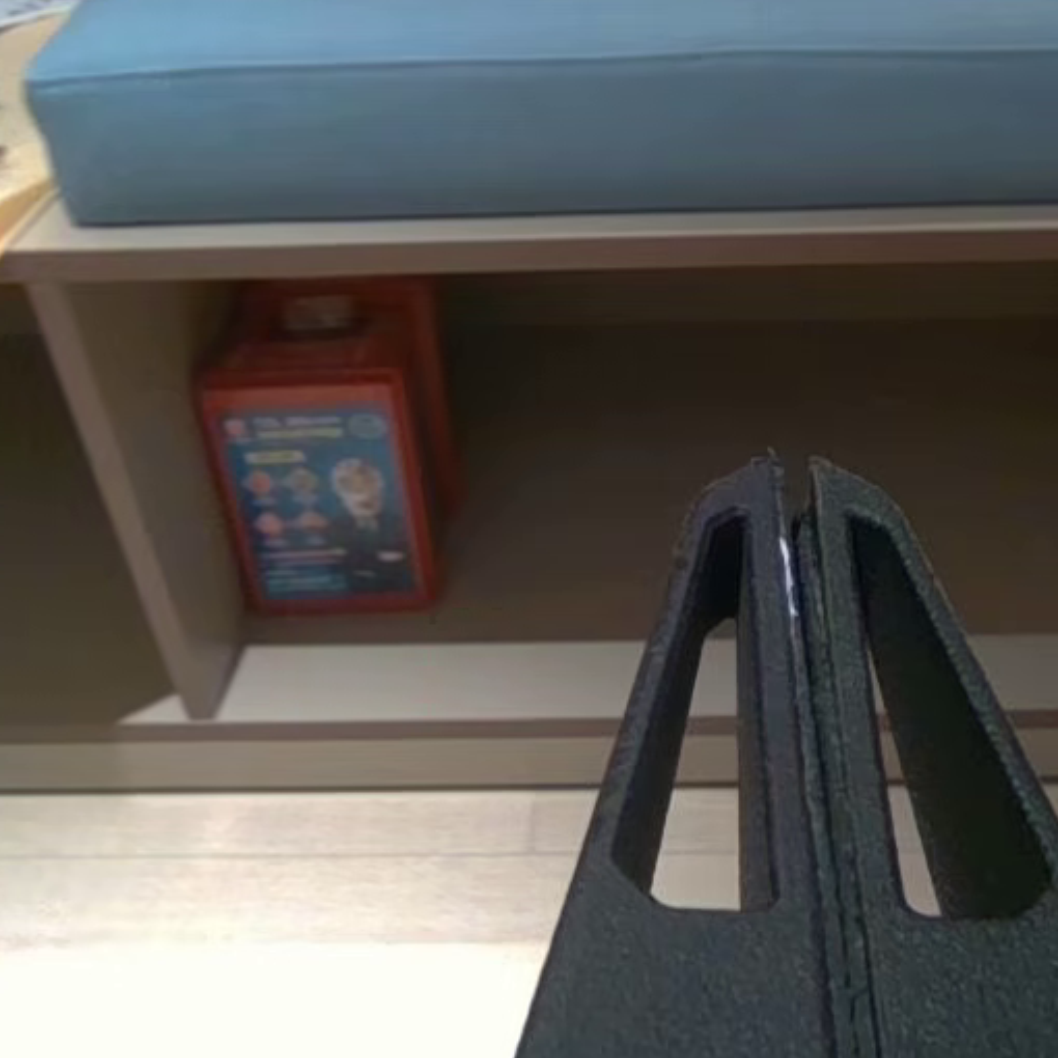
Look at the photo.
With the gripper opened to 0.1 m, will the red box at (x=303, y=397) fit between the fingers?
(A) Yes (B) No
(B) No
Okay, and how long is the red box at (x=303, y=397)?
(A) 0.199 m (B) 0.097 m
(A) 0.199 m
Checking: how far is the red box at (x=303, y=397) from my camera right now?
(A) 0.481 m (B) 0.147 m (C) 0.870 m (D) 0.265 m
(C) 0.870 m
